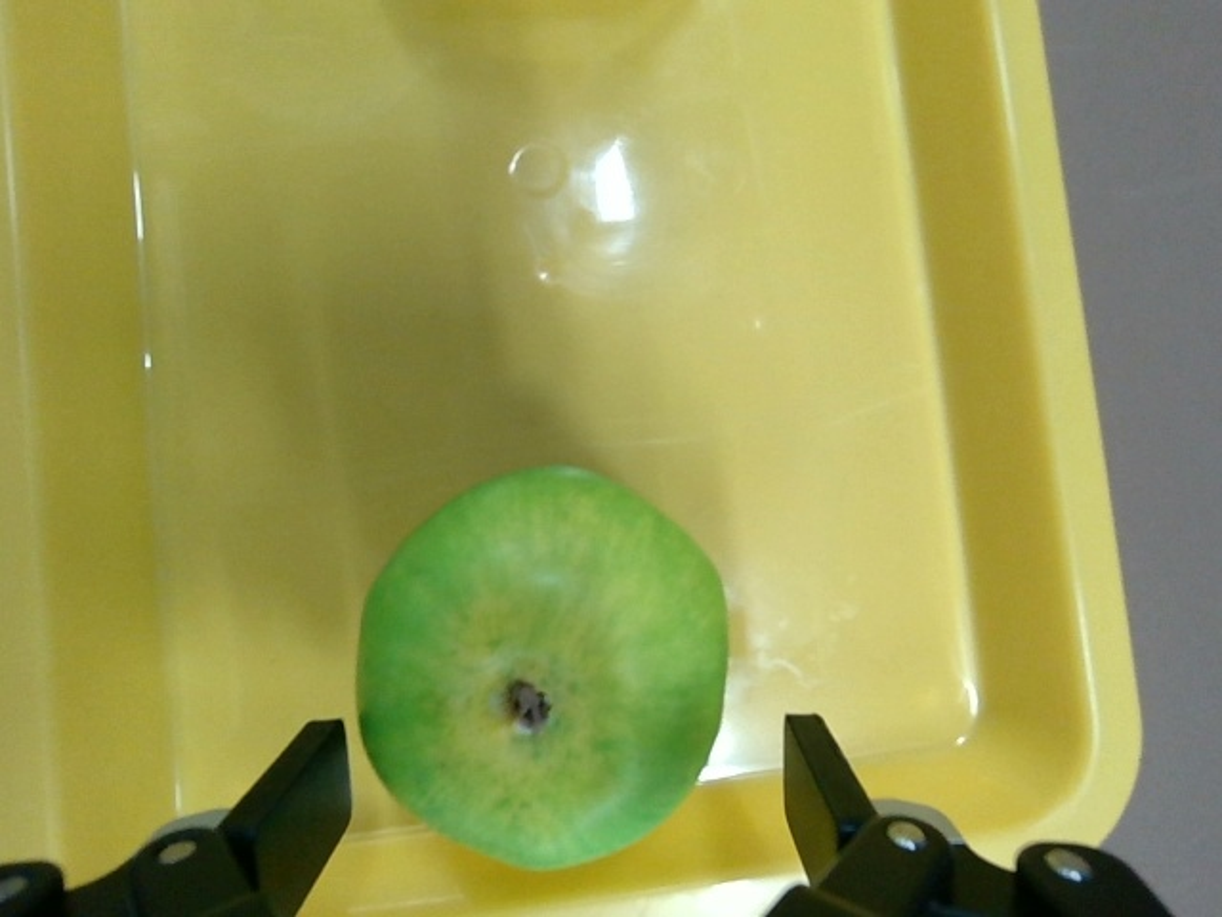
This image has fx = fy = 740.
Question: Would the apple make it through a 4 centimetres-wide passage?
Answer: no

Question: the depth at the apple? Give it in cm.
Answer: 12.2

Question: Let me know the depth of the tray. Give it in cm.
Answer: 19.4

